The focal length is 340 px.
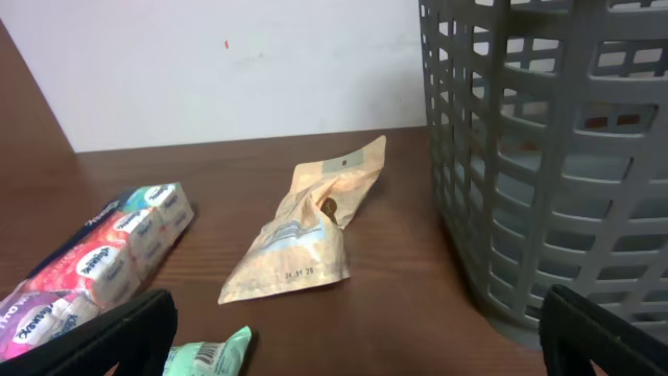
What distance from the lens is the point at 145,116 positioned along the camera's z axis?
0.631 m

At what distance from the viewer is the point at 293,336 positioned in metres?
0.281

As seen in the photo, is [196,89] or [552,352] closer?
[552,352]

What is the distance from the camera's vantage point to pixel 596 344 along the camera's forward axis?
66mm

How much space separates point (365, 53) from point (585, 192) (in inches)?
18.21

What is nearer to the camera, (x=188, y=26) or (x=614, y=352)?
(x=614, y=352)

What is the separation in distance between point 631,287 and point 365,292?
0.190 m

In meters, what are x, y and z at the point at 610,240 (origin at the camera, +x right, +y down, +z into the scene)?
(0.140, 0.026, 0.171)

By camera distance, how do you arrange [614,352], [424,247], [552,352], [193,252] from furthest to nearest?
[193,252] > [424,247] > [552,352] > [614,352]

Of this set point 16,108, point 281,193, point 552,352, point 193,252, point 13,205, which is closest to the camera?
point 552,352

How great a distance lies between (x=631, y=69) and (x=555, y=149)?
31.7cm

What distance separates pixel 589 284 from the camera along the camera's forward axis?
0.193 meters

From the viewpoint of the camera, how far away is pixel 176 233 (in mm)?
399

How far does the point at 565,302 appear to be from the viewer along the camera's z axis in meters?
0.077

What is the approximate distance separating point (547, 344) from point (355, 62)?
541 millimetres

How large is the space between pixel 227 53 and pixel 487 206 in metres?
0.509

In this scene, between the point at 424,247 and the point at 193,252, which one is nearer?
the point at 424,247

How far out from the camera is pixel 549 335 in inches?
3.29

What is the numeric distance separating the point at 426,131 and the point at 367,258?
1.084 ft

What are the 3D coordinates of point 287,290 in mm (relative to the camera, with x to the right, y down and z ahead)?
(-43, 92, 304)

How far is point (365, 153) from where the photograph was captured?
1.393 ft

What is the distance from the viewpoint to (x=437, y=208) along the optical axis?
15.99 inches

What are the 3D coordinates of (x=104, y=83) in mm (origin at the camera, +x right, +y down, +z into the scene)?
(-411, -188, 598)
